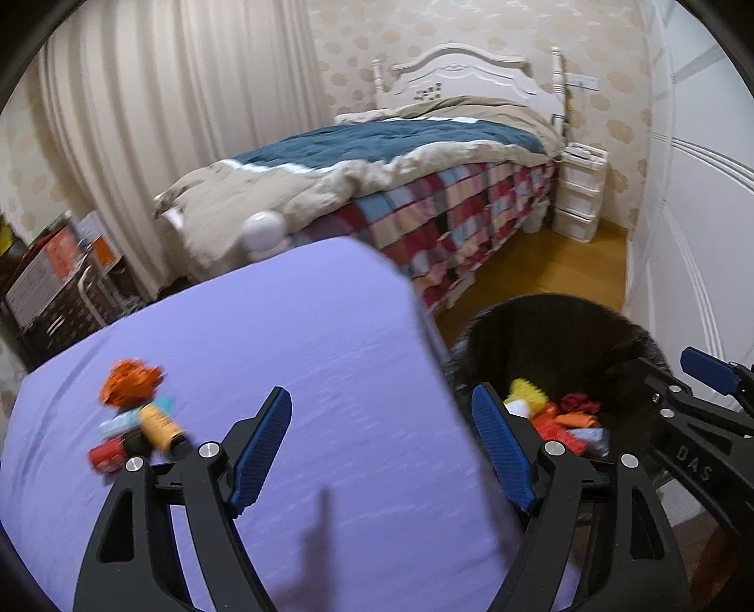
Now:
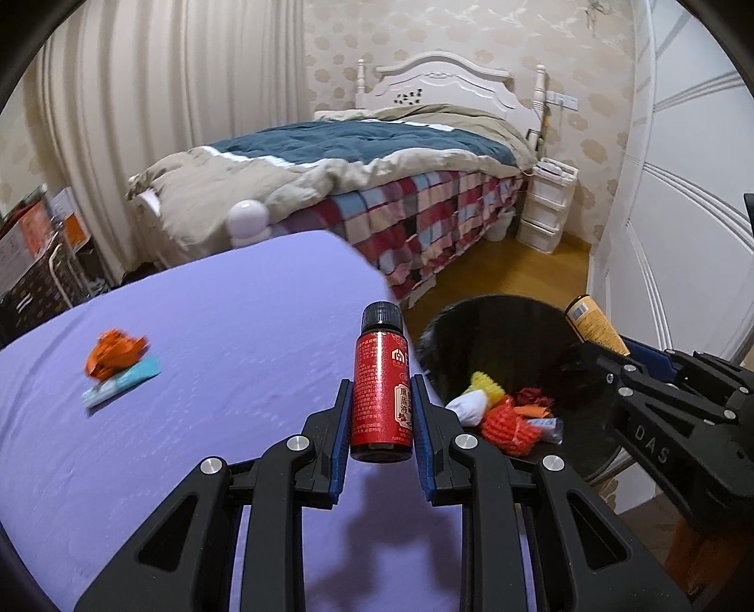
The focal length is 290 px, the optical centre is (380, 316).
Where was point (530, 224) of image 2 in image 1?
[565, 212]
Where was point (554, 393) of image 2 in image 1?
[600, 398]
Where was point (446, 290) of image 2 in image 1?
[486, 286]
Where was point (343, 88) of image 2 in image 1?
[362, 90]
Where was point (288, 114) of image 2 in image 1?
[310, 120]
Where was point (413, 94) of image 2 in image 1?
[433, 89]
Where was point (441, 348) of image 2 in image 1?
[479, 356]
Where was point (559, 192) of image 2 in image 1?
[591, 177]
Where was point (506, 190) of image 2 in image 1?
[538, 179]
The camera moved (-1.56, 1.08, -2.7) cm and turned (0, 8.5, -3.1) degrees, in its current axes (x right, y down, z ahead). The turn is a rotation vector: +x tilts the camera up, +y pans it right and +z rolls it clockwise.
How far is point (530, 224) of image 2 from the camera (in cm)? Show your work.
In image 1: (565, 212)
Lens distortion: too large to triangulate
Estimated depth: about 155.4 cm
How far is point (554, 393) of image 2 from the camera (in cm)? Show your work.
In image 1: (600, 398)
Lens distortion: too large to triangulate
Estimated depth: about 36.5 cm
